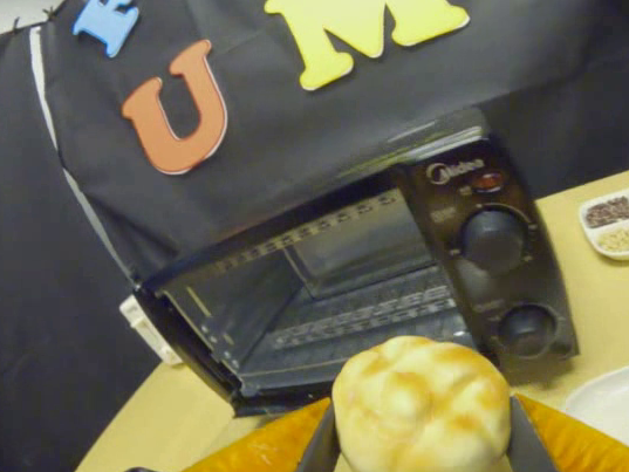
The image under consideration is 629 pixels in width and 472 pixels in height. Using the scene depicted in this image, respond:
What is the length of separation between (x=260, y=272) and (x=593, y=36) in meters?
0.694

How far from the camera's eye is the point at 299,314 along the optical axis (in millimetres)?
439

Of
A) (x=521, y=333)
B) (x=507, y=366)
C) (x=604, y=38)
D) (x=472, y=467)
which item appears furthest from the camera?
(x=604, y=38)

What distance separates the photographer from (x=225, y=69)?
731 millimetres

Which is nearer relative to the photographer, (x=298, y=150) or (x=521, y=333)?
(x=521, y=333)

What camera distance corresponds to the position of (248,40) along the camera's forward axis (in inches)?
27.29

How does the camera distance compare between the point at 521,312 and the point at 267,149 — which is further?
the point at 267,149

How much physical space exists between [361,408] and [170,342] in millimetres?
261

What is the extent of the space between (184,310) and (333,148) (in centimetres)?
48.7

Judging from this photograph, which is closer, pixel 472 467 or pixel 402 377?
pixel 472 467

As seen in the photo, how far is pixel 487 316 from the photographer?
223 mm

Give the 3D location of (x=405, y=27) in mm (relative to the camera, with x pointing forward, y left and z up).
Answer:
(575, -135, 439)

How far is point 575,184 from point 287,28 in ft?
2.173

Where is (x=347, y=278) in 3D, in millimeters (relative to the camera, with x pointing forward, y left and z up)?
(470, -41, -60)

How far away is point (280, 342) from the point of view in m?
0.400

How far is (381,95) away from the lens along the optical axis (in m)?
0.638

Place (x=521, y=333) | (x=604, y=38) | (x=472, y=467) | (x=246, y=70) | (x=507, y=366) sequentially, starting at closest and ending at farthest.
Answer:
(x=472, y=467) → (x=521, y=333) → (x=507, y=366) → (x=604, y=38) → (x=246, y=70)

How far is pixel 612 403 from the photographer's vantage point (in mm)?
161

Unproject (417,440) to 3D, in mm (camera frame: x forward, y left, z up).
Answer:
(100, -29, -75)

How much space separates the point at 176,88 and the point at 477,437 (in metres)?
0.919

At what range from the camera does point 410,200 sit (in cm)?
20.4

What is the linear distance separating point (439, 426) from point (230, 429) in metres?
0.359

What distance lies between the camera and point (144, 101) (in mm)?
817
